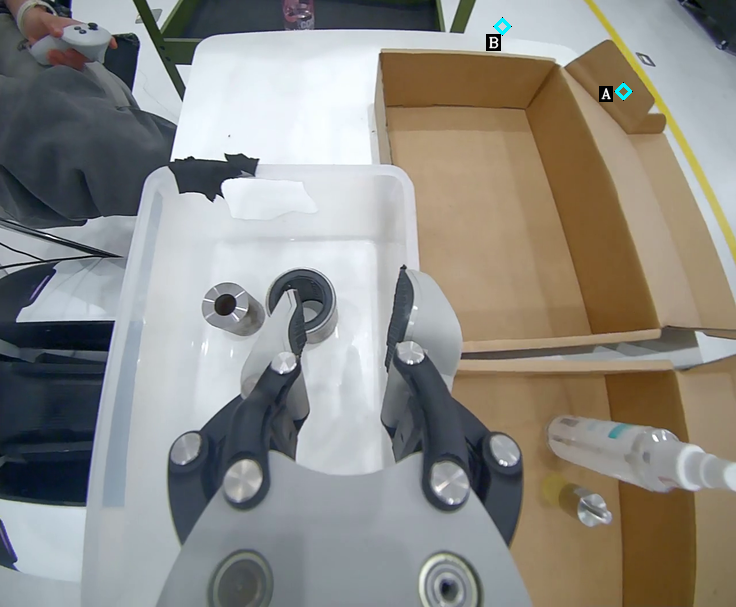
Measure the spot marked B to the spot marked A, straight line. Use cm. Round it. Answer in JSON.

{"value_cm": 173}

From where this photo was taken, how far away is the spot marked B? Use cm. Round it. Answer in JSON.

{"value_cm": 142}

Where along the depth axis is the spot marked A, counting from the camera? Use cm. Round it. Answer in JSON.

{"value_cm": 32}

